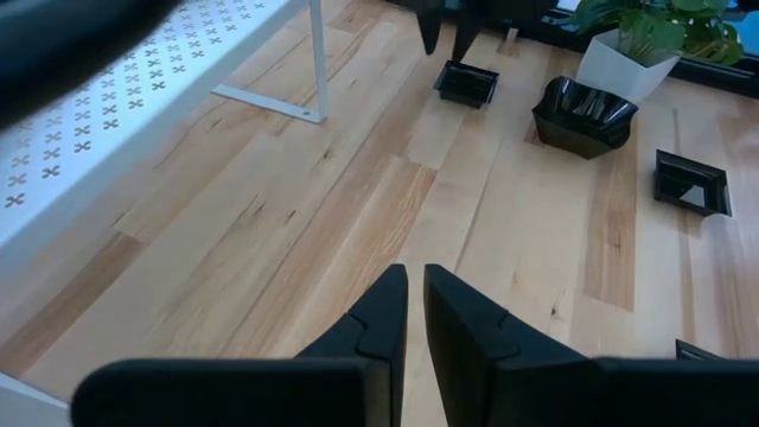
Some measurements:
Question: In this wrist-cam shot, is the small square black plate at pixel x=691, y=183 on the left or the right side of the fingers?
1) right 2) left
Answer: 1

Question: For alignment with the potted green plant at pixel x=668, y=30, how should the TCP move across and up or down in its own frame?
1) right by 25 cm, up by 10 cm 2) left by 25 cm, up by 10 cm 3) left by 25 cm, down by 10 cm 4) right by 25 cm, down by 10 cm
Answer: 1

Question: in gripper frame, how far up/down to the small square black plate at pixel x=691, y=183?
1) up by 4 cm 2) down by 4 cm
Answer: 2

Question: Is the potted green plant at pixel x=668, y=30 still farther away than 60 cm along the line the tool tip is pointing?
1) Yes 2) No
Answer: 2

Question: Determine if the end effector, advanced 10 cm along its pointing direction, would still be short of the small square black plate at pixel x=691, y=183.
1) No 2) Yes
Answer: 2

